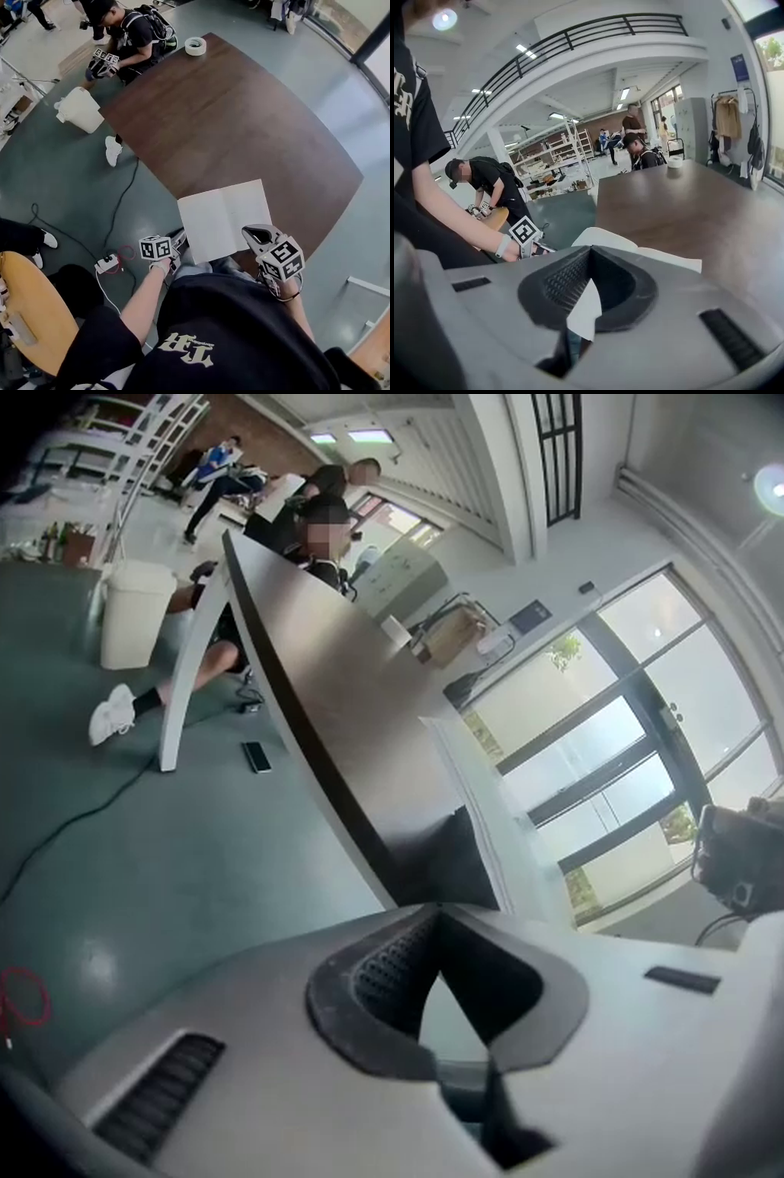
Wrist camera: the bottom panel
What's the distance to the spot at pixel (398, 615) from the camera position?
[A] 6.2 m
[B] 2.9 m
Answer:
[B] 2.9 m
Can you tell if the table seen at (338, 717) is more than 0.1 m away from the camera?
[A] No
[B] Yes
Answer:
[B] Yes
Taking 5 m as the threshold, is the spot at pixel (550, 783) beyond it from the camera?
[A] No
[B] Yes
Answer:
[A] No
